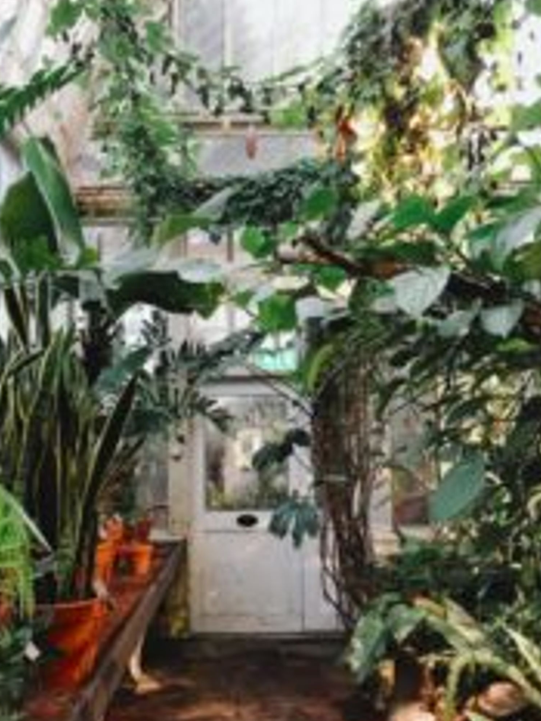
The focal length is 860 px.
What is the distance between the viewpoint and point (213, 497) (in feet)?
22.3

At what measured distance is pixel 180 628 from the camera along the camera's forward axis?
6458mm

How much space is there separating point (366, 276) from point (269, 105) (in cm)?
456

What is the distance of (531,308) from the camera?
0.97 m

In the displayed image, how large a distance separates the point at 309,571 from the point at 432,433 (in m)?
5.50

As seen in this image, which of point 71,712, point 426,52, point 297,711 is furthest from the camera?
point 297,711

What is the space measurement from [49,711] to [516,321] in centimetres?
168

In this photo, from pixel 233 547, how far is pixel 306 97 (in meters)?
3.74

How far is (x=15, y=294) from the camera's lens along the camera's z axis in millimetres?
2337

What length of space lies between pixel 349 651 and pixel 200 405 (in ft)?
6.29

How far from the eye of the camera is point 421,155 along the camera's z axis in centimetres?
317

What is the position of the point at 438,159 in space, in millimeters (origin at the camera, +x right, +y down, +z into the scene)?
(585, -697, 3044)

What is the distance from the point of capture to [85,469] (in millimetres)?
2391

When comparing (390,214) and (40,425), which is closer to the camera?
(390,214)

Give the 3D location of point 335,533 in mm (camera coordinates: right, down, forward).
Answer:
(392, 1051, 5208)

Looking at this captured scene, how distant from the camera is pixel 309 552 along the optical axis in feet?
22.0

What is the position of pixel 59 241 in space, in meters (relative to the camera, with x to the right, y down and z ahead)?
(-0.51, -0.29, 2.08)

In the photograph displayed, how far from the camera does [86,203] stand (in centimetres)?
695

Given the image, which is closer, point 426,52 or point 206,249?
point 426,52

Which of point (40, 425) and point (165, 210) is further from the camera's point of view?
point (165, 210)

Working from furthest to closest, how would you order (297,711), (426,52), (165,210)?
(165,210)
(297,711)
(426,52)

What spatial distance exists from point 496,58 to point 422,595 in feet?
11.3

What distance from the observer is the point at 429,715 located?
4.32m
